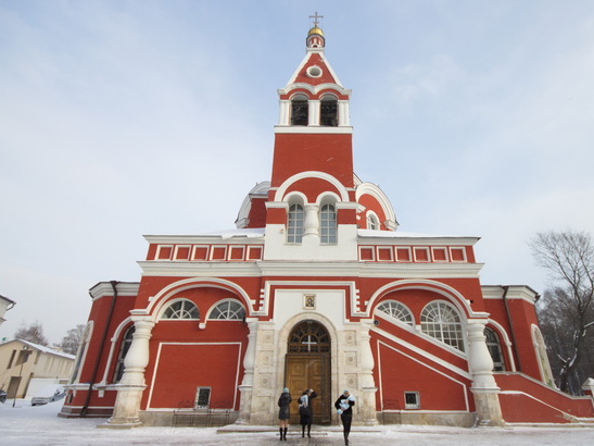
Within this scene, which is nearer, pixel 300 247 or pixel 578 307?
pixel 300 247

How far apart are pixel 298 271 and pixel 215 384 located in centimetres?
497

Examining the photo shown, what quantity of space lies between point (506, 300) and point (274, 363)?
39.5 feet

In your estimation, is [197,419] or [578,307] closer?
[197,419]

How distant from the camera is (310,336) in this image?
44.9 ft

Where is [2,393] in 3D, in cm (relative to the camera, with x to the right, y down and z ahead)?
(-2293, 1328, 3066)

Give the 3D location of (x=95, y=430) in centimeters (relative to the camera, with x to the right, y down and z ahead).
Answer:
(-616, 634, 1189)

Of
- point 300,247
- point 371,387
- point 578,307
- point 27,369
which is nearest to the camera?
point 371,387

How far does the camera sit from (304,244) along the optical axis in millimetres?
14894

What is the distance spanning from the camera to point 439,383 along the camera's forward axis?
43.3 feet

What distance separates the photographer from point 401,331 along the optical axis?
13888 mm

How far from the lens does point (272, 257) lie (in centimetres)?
1477

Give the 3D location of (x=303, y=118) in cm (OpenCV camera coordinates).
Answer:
(34, -516, 1830)

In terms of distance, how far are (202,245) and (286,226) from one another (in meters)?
3.46

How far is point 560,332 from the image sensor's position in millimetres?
40221

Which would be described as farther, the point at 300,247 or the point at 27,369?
the point at 27,369

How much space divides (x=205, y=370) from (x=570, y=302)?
30714 mm

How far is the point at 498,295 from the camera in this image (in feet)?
58.7

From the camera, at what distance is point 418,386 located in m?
13.2

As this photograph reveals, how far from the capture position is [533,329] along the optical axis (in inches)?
693

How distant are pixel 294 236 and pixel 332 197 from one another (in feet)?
7.64

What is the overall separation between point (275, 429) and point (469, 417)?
669cm

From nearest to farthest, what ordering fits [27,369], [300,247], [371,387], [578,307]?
1. [371,387]
2. [300,247]
3. [578,307]
4. [27,369]
